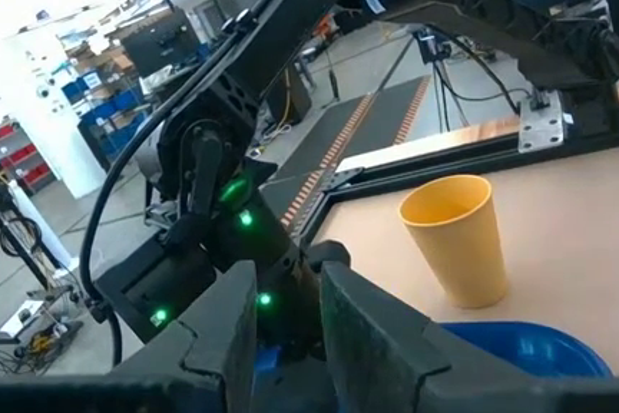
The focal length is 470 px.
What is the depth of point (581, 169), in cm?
54.1
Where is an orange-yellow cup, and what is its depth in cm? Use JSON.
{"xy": [460, 250], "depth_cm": 40.6}
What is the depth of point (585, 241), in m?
0.443
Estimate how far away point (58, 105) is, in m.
5.195
